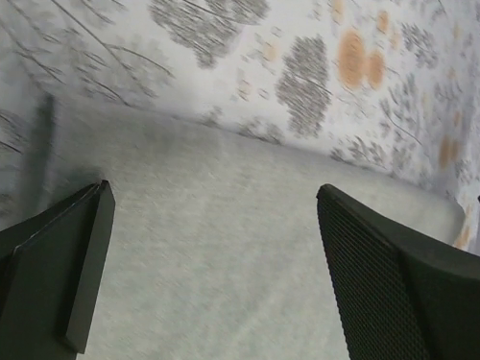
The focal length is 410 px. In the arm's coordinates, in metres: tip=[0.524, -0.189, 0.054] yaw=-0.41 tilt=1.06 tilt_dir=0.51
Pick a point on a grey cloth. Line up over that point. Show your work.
Grey cloth: pixel (217, 295)
Spot straight below the gripper: (153, 175)
Offset right in the image ≈ 0.042 m
Offset up in the image ≈ -0.069 m
Image right, in the arm's axes = (cos(yaw), sin(yaw)) = (cos(-0.41), sin(-0.41)) = (0.917, -0.399)
Image up, in the arm's axes = (-sin(yaw), cos(yaw)) = (0.399, 0.917)
Move = offset right × image right + offset up × image up = 0.042 × (0.917, -0.399) + (-0.069) × (0.399, 0.917) = (0.011, -0.080) m
Goal = tip + move = (0.524, -0.189) + (0.011, -0.080) = (0.535, -0.269) m
Length of the move = √(0.011² + (-0.080)²) = 0.081 m
Lined up already (within 0.02 m)? 0.081 ≥ 0.02, so no
